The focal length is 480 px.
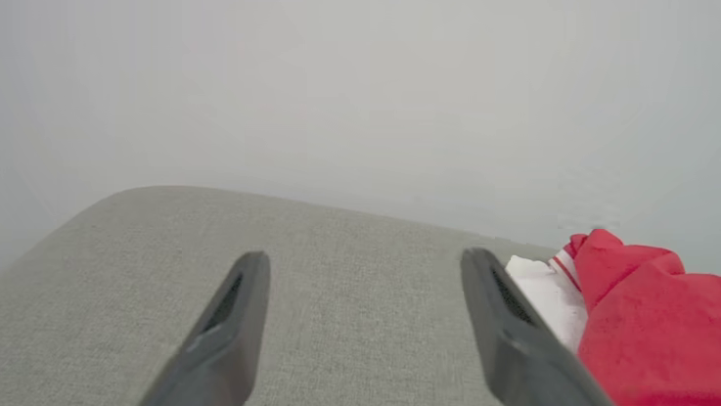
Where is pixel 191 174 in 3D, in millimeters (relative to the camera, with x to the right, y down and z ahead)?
(-239, -39, 683)

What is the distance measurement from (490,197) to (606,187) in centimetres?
15.8

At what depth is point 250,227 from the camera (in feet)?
1.48

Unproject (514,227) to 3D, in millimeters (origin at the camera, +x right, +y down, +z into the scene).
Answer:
(221, 36, 684)

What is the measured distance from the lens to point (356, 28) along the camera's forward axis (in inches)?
23.16

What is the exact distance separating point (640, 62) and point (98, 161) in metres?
0.73

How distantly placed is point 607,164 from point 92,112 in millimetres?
701

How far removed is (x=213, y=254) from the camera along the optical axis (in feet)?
1.31

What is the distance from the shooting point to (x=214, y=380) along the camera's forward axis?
0.240 feet

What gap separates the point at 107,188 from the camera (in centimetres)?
70.4

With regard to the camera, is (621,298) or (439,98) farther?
(439,98)

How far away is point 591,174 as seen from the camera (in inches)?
25.42

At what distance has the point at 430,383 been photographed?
0.969ft

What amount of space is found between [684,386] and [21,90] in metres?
0.80

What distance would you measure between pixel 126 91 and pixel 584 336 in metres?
0.61

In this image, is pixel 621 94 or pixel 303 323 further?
pixel 621 94

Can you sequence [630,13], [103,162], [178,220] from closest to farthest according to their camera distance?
[178,220] → [630,13] → [103,162]

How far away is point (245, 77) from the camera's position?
0.62 m

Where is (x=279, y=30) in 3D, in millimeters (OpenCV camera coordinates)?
(-99, -210, 596)

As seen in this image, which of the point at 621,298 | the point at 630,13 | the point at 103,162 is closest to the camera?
the point at 621,298

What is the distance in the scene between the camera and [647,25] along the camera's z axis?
566 mm

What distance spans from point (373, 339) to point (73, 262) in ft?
0.81
